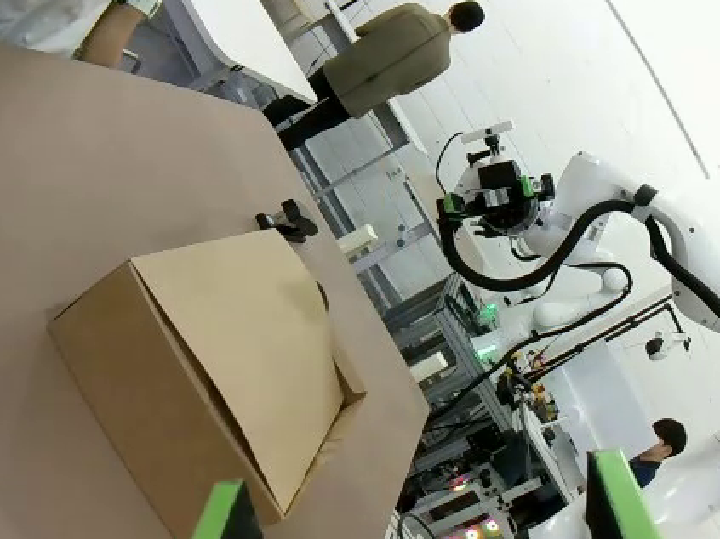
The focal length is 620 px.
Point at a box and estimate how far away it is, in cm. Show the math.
Pixel: (206, 361)
Opposite edges: (152, 255), (292, 502)
Span in the image = √((292 - 152)² + (502 - 255)²) = 284 px
True span ≈ 17.6 cm
Distance = focal length × true span / span in the image = 620 × 17.6 / 284 = 38.4 cm
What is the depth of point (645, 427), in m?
2.43
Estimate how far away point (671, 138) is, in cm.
380.8
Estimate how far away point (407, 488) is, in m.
2.80
